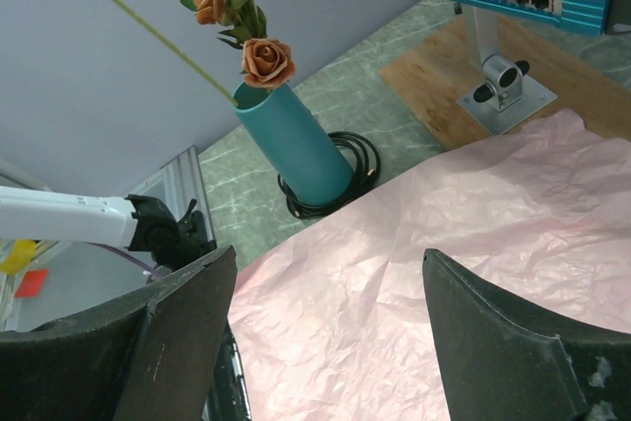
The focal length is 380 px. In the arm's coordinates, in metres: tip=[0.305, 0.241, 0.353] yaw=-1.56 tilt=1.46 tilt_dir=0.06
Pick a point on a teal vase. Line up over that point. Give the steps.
Teal vase: at (297, 146)
Where the gripper would land: (462, 383)
Error right in the picture ≈ -0.147 m
Error up in the picture ≈ 0.278 m
Picture right, in the arm's axes = (cos(yaw), sin(yaw)) = (cos(-1.56), sin(-1.56)) = (0.011, -1.000)
Picture up, in the arm's axes = (-sin(yaw), cos(yaw)) = (1.000, 0.011)
Move = error right · picture right + error up · picture up = -0.147 · (0.011, -1.000) + 0.278 · (1.000, 0.011) = (0.276, 0.150) m
Target = tip + move = (0.305, 0.241) + (0.276, 0.150) = (0.581, 0.391) m
Distance to move = √(0.276² + 0.150²) = 0.314 m
Lined up before moving (within 0.02 m)? 0.314 ≥ 0.02, so no
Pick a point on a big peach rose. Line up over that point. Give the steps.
Big peach rose: at (268, 66)
Where the gripper would land: (462, 383)
Error right in the picture ≈ -0.091 m
Error up in the picture ≈ 0.233 m
Picture right, in the arm's axes = (cos(yaw), sin(yaw)) = (cos(-1.56), sin(-1.56)) = (0.011, -1.000)
Picture up, in the arm's axes = (-sin(yaw), cos(yaw)) = (1.000, 0.011)
Move = error right · picture right + error up · picture up = -0.091 · (0.011, -1.000) + 0.233 · (1.000, 0.011) = (0.232, 0.094) m
Target = tip + move = (0.305, 0.241) + (0.232, 0.094) = (0.537, 0.335) m
Distance to move = √(0.232² + 0.094²) = 0.250 m
Lined up before moving (within 0.02 m)? 0.250 ≥ 0.02, so no
